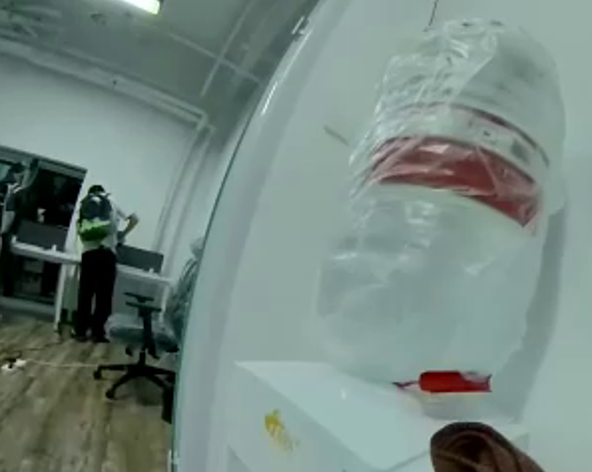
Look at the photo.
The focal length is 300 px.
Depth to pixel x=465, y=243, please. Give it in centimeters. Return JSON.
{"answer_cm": 23.8}
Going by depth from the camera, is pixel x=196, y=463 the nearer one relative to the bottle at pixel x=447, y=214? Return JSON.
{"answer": false}
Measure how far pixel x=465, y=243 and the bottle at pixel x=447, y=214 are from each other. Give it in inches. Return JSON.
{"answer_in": 1.2}
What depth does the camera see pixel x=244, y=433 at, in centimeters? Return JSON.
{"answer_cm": 29.4}
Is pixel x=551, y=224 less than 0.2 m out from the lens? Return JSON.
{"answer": false}
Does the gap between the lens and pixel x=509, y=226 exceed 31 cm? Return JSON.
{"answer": false}
